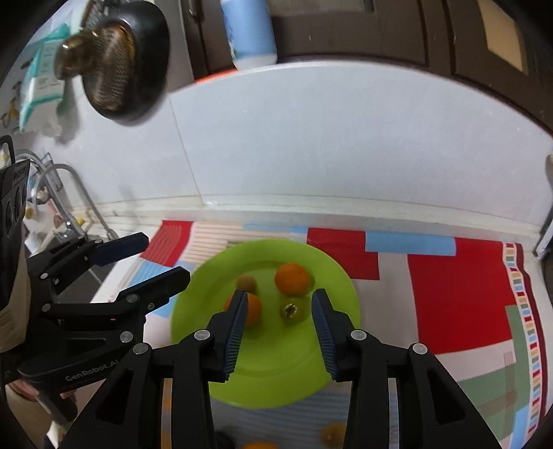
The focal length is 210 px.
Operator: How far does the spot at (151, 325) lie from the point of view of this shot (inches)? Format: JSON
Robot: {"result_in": 9}
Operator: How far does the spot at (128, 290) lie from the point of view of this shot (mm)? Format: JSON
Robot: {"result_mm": 95}
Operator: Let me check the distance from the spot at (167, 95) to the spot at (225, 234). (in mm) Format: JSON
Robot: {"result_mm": 244}
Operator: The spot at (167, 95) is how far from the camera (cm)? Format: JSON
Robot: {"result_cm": 23}
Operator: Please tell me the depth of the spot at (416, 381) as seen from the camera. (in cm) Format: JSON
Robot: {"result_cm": 5}
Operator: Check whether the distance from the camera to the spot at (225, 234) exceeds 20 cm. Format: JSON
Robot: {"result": true}
